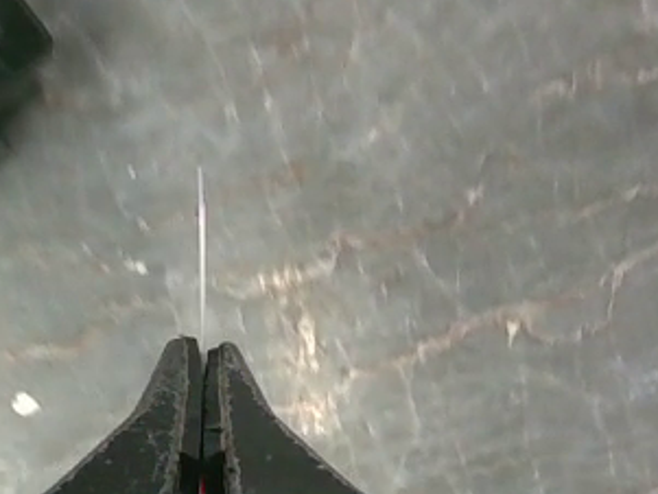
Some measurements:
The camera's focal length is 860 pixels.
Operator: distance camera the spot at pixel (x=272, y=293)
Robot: About 10.8 inches
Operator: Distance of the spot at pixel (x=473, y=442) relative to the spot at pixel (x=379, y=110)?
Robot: About 4.4 inches
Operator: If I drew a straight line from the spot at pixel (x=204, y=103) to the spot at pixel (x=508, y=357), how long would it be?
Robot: About 5.0 inches
